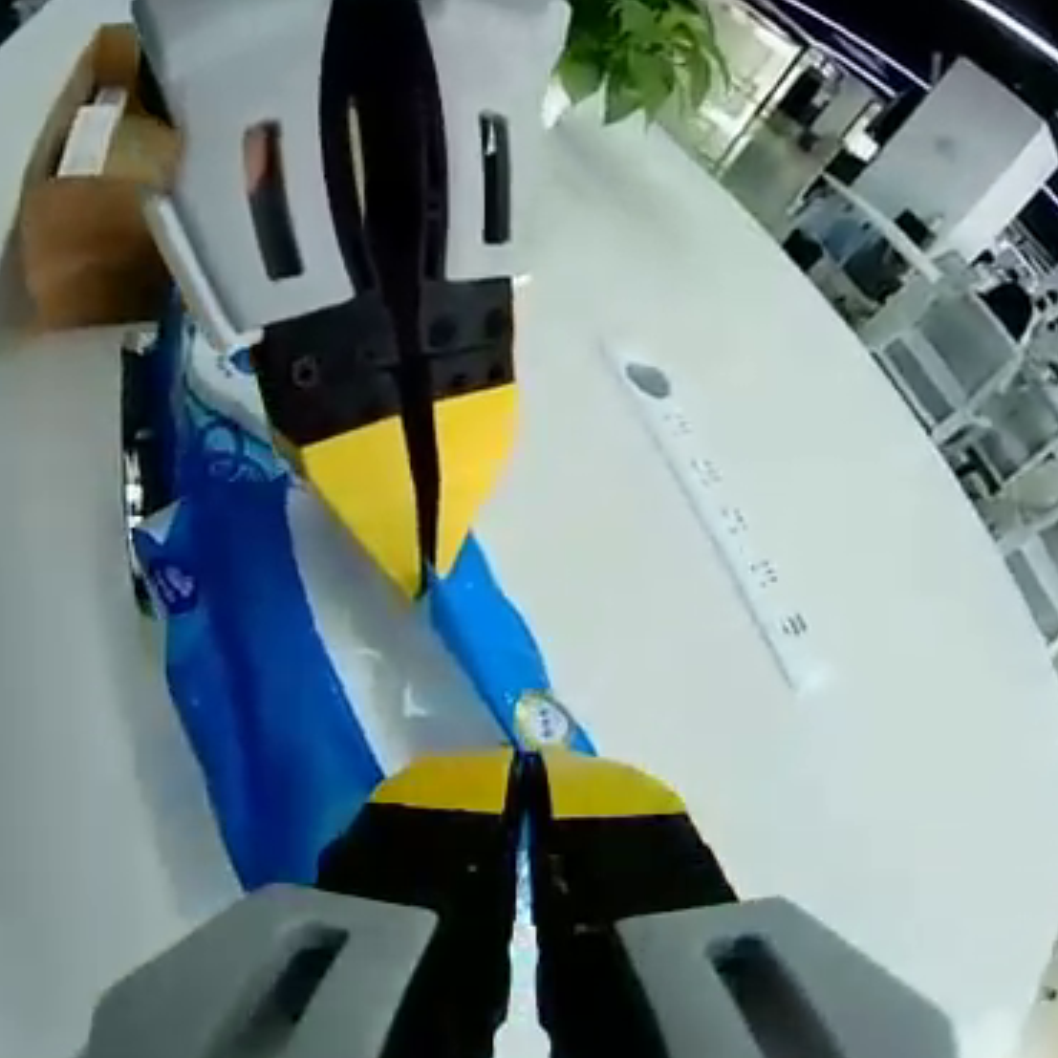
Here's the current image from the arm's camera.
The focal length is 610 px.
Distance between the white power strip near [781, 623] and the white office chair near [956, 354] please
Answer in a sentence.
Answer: The direct distance between the white power strip near [781, 623] and the white office chair near [956, 354] works out to 215.2 cm.
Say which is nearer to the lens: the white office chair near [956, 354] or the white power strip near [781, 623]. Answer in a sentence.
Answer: Of the white office chair near [956, 354] and the white power strip near [781, 623], the shallower in depth is the white power strip.
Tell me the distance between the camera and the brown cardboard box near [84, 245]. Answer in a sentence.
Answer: Relative to the camera, the brown cardboard box near [84, 245] sits at a depth of 21.5 cm.
